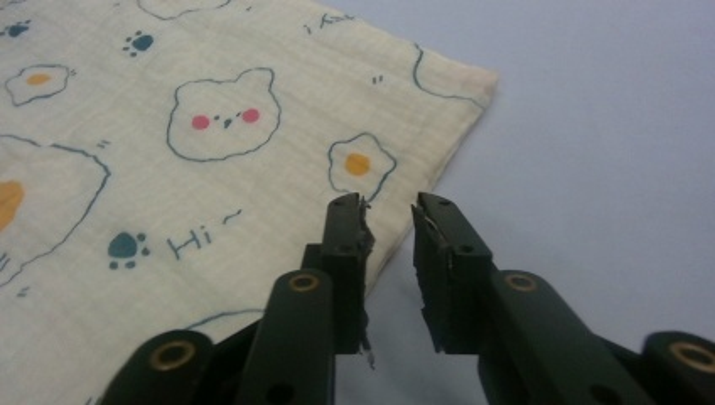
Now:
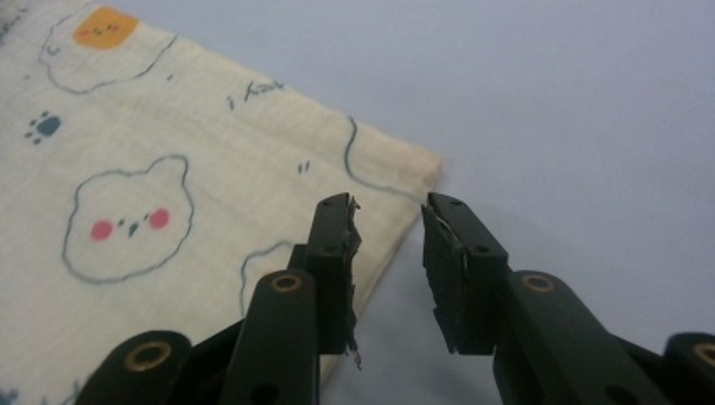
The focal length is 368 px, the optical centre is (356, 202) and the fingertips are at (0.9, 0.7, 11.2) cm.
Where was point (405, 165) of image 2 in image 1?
[467, 78]
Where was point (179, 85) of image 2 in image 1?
[259, 14]
